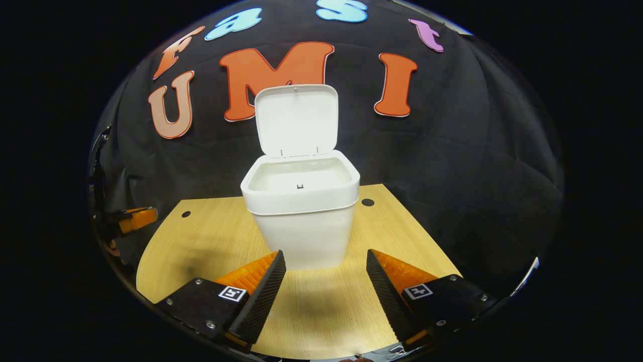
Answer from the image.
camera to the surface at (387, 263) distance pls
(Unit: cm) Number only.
10.8
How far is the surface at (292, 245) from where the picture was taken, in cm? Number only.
29.9
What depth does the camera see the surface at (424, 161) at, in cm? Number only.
61.2
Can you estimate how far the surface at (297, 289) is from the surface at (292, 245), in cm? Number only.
15.7
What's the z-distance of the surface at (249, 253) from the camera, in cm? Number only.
41.6
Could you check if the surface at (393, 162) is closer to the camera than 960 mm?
yep
